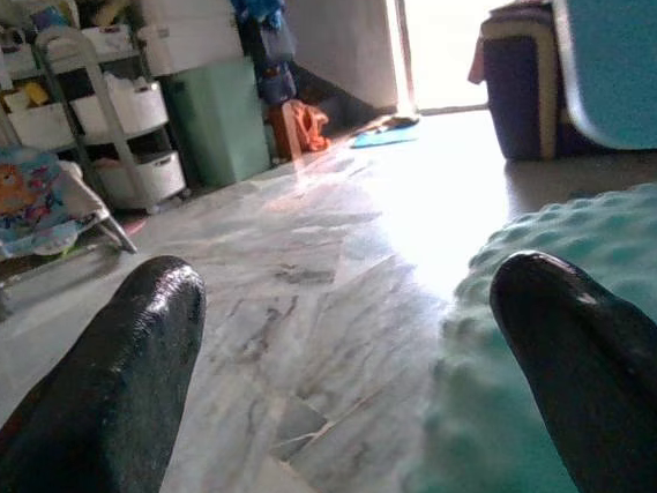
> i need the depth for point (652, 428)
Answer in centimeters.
6.1cm
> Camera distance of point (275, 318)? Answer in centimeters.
108.4cm
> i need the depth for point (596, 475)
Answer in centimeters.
7.3cm
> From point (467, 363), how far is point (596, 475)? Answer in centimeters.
9.5cm
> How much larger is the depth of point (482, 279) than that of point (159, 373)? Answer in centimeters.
13.0cm
